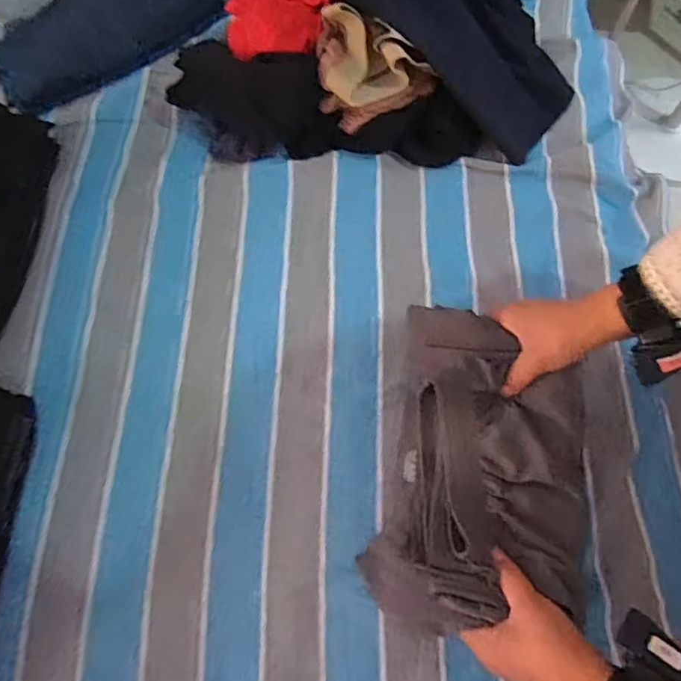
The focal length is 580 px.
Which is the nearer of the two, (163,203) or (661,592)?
(661,592)

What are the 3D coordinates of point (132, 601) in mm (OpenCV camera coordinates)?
(-192, 241, 634)

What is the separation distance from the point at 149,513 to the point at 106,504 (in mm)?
42

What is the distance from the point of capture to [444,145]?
2.196 feet

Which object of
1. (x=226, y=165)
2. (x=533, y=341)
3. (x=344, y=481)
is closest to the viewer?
(x=533, y=341)

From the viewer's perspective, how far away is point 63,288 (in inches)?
26.49

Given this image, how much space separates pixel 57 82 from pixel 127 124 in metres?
0.111

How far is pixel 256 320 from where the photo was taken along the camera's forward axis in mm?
669

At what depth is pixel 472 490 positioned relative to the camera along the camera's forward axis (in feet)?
1.802

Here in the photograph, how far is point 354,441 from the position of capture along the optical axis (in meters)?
0.639

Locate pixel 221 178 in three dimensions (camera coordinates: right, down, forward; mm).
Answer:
(-139, -198, 695)

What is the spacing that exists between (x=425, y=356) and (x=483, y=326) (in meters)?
0.064

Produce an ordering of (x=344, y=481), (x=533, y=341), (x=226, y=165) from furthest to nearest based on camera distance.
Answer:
(x=226, y=165)
(x=344, y=481)
(x=533, y=341)

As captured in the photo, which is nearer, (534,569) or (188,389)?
(534,569)

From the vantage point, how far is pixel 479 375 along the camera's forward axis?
545 mm

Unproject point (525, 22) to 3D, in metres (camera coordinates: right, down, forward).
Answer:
(0.244, -0.422, 0.687)

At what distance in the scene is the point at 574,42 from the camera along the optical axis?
2.268 feet

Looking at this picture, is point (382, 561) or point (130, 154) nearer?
point (382, 561)

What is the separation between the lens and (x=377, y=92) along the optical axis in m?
0.625

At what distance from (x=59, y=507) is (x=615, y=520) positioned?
549 mm

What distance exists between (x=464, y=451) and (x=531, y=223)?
28.6cm

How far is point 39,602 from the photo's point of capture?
0.616m

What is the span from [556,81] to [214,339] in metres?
0.525
